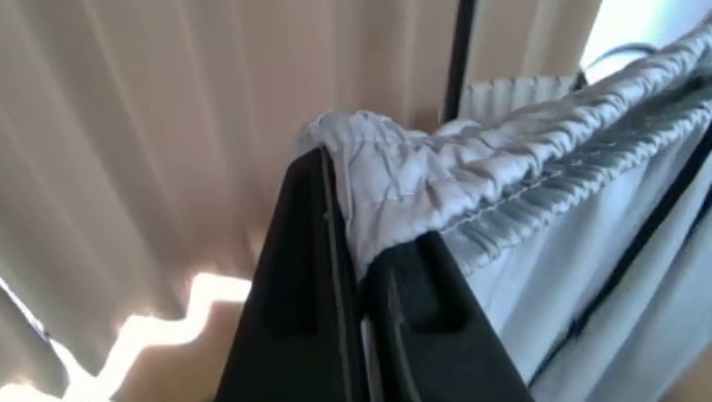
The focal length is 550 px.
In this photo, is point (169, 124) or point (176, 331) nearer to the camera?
point (169, 124)

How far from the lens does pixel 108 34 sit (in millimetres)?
709

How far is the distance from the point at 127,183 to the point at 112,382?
1.458ft

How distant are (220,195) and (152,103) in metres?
0.247

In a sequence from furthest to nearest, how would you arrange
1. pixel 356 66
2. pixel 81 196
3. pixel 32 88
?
pixel 356 66, pixel 81 196, pixel 32 88

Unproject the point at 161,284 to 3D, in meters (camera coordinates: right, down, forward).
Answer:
(-0.387, 0.165, 1.053)

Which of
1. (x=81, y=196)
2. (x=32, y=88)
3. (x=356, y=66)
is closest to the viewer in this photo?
(x=32, y=88)

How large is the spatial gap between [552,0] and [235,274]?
910mm

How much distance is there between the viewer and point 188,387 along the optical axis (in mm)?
1044

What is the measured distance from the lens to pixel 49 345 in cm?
97.2

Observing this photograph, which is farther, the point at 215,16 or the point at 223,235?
the point at 223,235

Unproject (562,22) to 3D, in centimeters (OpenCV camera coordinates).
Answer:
(46.8, -41.0, 130.2)

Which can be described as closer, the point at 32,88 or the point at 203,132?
the point at 32,88

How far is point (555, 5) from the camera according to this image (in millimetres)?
1249

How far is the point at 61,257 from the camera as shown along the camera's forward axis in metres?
0.867

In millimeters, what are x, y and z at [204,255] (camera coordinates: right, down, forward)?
(-306, 110, 1081)

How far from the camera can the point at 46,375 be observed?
1000 mm

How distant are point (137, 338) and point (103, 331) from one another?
69mm

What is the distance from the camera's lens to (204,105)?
873 mm

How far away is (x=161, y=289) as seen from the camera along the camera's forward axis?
3.482 ft

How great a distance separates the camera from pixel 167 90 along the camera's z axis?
2.680 feet

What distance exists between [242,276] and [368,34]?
572mm

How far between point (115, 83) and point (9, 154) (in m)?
0.178
